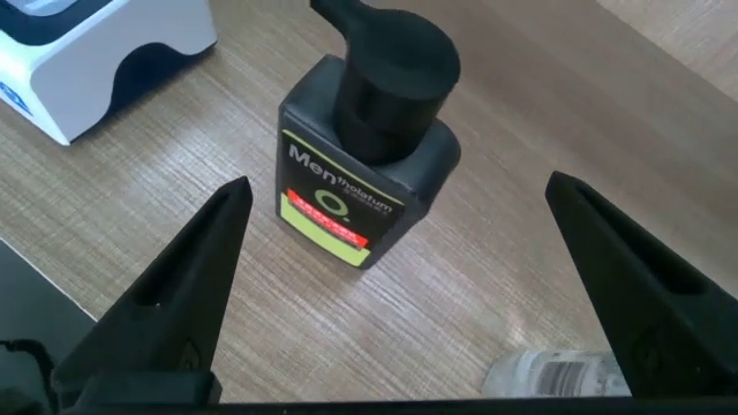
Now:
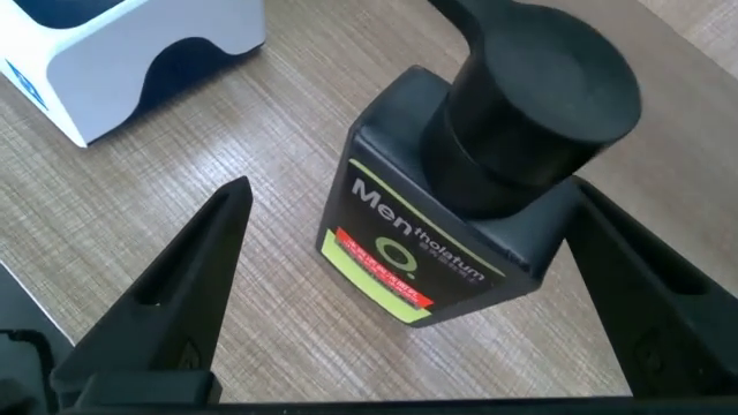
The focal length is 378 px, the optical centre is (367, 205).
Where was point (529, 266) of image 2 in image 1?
[416, 193]
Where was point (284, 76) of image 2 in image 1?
[237, 70]
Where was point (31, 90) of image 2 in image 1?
[16, 99]
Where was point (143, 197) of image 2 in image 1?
[123, 184]
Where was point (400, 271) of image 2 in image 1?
[338, 217]
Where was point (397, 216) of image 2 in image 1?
[323, 170]
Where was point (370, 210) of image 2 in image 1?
[305, 168]
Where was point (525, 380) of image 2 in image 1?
[461, 306]
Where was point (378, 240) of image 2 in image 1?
[317, 193]
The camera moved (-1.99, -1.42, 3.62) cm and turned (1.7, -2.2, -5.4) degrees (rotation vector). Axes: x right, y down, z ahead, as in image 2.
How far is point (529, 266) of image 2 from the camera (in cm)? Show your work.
In image 1: (416, 193)
Lens distortion: small
Corrected for the turn = (416, 193) rotated by (-1.7, 2.2, 5.4) degrees = (431, 210)
Disparity in x = 431 - 529 = -98 px
Pixels from centre = 431 - 367 = 64 px
Depth = (focal length * move right - pixels from centre * move ahead) / disparity = (378 * (-1.99) - 64 * 3.62) / (-98) = (-752.22 - 231.68) / (-98) = -983.9 / (-98) = 10.0 cm
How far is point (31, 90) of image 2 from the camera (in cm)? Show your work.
In image 1: (16, 99)
Lens distortion: small
Corrected for the turn = (16, 99) rotated by (-1.7, 2.2, 5.4) degrees = (55, 84)
Disparity in x = 55 - 31 = 24 px
Pixels from centre = 55 - 367 = -312 px
Depth = (focal length * move right - pixels from centre * move ahead) / disparity = (378 * (-1.99) - (-312) * 3.62) / 24 = (-752.22 - (-1129.44)) / 24 = 377.22 / 24 = 15.7 cm
